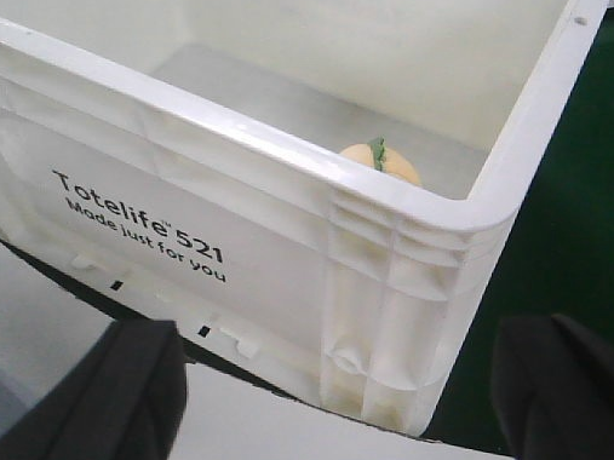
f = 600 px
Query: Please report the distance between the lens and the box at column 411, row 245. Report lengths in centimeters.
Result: Around 21.7 cm.
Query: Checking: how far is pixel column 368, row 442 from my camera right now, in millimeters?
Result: Its depth is about 333 mm.
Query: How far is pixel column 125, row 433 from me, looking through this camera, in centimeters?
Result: Pixel column 125, row 433 sits about 8.0 cm away.
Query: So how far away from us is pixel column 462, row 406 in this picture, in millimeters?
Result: Roughly 365 mm.
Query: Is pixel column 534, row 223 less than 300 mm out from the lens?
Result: No.
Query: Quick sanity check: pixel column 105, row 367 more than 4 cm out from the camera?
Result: Yes.
